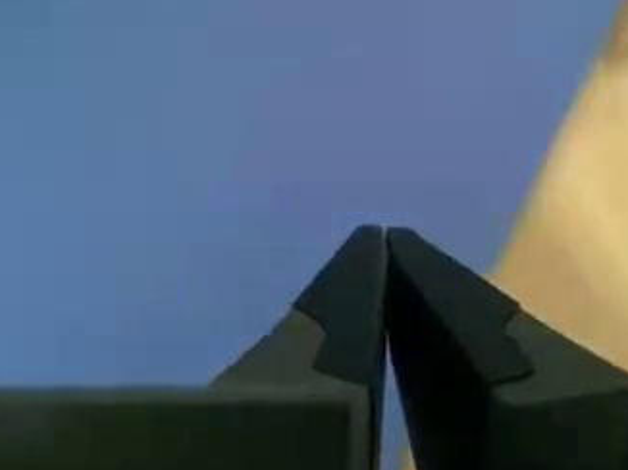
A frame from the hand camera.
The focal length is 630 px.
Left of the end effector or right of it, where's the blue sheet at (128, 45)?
Left, judging by the image.

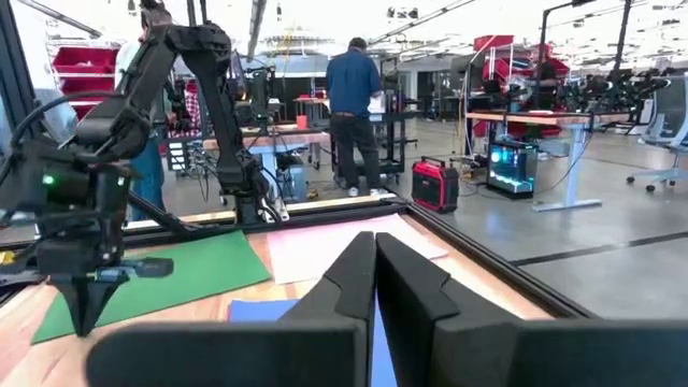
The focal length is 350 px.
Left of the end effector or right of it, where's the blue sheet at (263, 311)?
Left, judging by the image.

